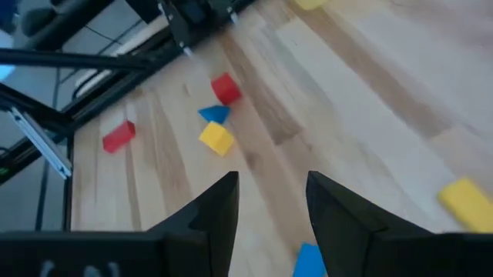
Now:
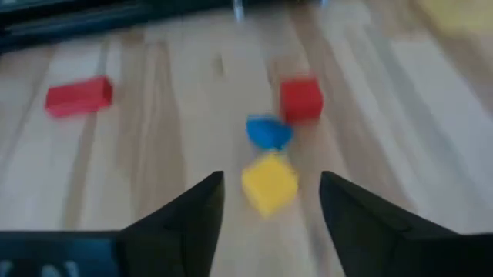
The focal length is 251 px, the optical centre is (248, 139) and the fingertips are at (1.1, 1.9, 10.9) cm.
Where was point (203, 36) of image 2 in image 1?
[173, 75]
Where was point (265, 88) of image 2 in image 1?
[211, 91]
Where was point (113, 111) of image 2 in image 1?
[138, 138]
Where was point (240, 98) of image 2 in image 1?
[200, 101]
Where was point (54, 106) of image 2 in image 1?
[108, 147]
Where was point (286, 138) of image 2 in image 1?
[227, 113]
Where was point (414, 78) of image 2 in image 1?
[292, 50]
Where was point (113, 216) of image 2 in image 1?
[152, 190]
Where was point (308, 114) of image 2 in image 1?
[234, 95]
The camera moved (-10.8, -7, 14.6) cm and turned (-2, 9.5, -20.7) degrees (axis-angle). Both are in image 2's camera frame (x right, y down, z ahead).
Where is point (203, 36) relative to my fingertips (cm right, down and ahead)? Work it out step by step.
Same point in image 1: (173, 75)
Lens distortion: small
With the camera's turn undone = (173, 75) rotated by (2, -9.5, 20.7) degrees = (157, 30)
Disparity in x = 157 - 203 = -46 px
Pixels from centre = 157 - 248 = -91 px
Depth = (focal length * move right - pixels from centre * move ahead) / disparity = (251 * (-10.8) - (-91) * 14.6) / (-46) = (-2710.8 - (-1328.6)) / (-46) = -1382.2 / (-46) = 30.0 cm
Right of the camera ~ -5.4 cm
Down from the camera ~ -12.5 cm
From the fingertips = (right, down, depth) - fingertips = (-5.4, -12.5, 30.0) - (1.1, 1.9, 10.9) = (-6.5, -14.4, 19.1) cm
If I closed now, would that point be between the fingertips? no
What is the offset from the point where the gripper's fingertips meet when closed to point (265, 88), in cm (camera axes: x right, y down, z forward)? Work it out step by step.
Same point in image 1: (211, 91)
Lens distortion: small
With the camera's turn undone = (211, 91) rotated by (2, -9.5, 20.7) degrees = (190, 62)
Disparity in x = 190 - 265 = -75 px
Pixels from centre = 190 - 248 = -58 px
Depth = (focal length * move right - pixels from centre * move ahead) / disparity = (251 * (-10.8) - (-58) * 14.6) / (-75) = (-2710.8 - (-846.8)) / (-75) = -1864 / (-75) = 24.9 cm
Right of the camera = (x - centre x) * depth / focal length = (265 - 248) * 24.9 / 251 = 1.7 cm
Down from the camera = (y - centre y) * depth / focal length = (88 - 139) * 24.9 / 251 = -5.1 cm
From the fingertips = (right, down, depth) - fingertips = (1.7, -5.1, 24.9) - (1.1, 1.9, 10.9) = (0.6, -7.0, 14.0) cm
If I closed now, would that point be between the fingertips? no
